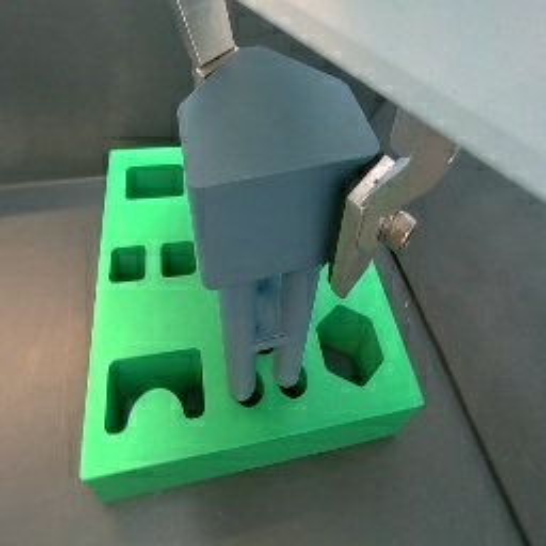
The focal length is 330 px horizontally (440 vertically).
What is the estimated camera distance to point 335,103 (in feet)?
0.41

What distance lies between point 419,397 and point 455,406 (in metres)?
0.08

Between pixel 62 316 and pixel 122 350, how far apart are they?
0.10 m

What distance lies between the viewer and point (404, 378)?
24.7 centimetres

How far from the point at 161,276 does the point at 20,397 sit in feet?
0.42

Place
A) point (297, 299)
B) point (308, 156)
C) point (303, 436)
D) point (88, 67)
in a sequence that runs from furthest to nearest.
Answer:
1. point (88, 67)
2. point (303, 436)
3. point (297, 299)
4. point (308, 156)

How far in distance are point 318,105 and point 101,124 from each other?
1.016 ft

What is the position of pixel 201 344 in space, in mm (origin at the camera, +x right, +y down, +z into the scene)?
(-47, 39, 240)

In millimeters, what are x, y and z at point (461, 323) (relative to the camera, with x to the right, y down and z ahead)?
(182, 35, 309)

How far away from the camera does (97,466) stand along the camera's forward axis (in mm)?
194

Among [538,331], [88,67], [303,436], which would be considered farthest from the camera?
[88,67]

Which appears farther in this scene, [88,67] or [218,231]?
[88,67]

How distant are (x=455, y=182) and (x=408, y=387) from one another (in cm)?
18.9

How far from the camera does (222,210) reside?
0.11 metres

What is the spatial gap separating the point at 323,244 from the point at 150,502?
19.4cm

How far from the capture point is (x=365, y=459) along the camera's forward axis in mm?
266

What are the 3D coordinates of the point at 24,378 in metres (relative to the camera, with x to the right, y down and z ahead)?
(-0.192, 0.063, 0.261)

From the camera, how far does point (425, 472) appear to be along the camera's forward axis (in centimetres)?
26.7

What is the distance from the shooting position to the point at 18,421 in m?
0.25

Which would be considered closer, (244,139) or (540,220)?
(244,139)

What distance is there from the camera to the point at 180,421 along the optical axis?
0.697 ft

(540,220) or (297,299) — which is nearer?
(297,299)

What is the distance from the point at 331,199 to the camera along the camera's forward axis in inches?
4.79
